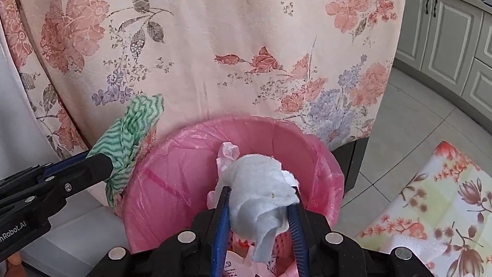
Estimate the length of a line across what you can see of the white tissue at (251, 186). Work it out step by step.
Real size ~ 4.3 cm
Opposite edges: (234, 161), (282, 232)
Size in the image = sqrt((282 - 234)**2 + (232 - 161)**2) = 86 px
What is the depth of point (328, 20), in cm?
34.2
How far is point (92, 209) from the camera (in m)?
0.313
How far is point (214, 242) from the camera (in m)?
0.075
